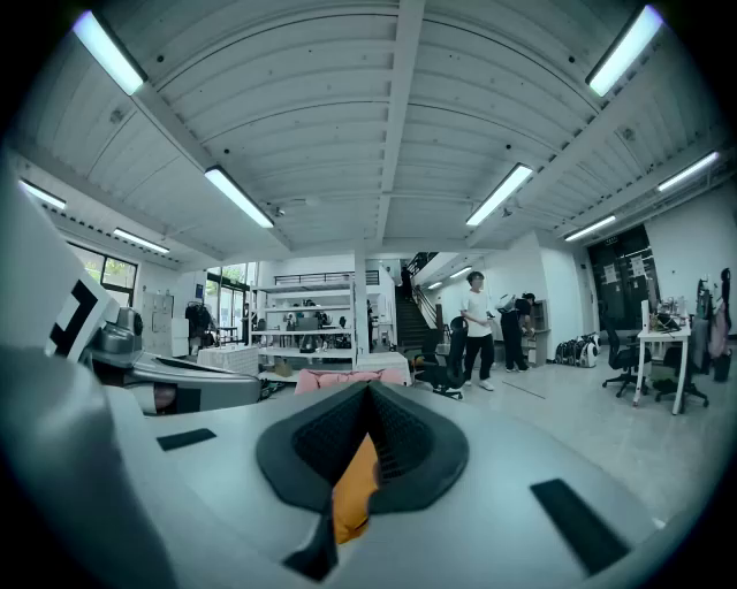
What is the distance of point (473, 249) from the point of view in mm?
3502

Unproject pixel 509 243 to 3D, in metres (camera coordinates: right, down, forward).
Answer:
(3.255, -1.259, 3.351)

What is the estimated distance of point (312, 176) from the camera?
177.1 cm

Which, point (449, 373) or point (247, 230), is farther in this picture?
point (247, 230)

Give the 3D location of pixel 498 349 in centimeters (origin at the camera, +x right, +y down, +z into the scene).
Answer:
(280.8, 114.8, 325.5)

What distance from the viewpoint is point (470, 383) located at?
2.38 m

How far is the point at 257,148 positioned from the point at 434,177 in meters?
2.02

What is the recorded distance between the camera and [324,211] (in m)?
2.49

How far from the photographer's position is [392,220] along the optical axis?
9.349 feet

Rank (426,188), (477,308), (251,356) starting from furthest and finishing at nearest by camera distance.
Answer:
(251,356) → (477,308) → (426,188)

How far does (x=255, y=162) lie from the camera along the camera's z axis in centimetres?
140.0

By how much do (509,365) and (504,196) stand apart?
3.00 metres

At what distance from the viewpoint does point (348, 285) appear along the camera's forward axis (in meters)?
3.09

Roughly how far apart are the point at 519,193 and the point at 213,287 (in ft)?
24.85

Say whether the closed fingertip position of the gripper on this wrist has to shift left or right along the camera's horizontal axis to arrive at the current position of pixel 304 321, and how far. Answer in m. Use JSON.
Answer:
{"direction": "left", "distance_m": 1.142}

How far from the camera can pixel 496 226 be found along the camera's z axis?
2.64m

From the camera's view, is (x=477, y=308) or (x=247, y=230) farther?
(x=247, y=230)

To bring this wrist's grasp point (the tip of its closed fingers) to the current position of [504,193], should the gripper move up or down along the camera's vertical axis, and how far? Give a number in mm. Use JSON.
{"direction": "up", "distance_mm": 1205}

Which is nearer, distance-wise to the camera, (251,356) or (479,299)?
(479,299)

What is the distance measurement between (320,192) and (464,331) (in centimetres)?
249.7

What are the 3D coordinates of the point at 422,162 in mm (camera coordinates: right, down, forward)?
(579, -1505, 1627)

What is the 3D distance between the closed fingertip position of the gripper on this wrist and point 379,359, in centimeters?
217.8

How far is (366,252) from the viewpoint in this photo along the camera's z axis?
3.47 meters

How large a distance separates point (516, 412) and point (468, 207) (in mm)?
2901

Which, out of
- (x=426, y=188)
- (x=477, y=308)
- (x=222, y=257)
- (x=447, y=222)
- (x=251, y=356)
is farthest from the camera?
(x=222, y=257)

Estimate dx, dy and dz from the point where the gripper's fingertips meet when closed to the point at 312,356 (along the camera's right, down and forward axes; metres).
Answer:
(-0.950, 0.930, 2.633)

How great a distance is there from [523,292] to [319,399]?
4.44 metres
